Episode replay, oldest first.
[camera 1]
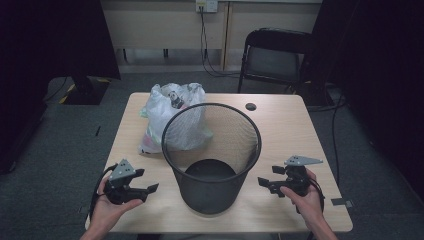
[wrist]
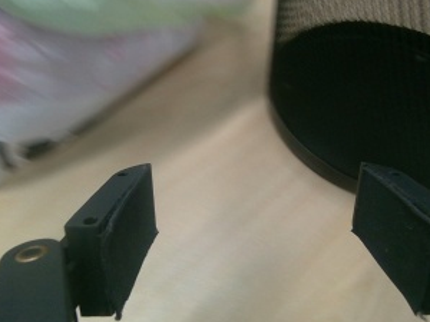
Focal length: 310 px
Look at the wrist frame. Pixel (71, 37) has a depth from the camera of 18.6 cm.
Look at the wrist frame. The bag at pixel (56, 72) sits 19.2 cm from the camera.
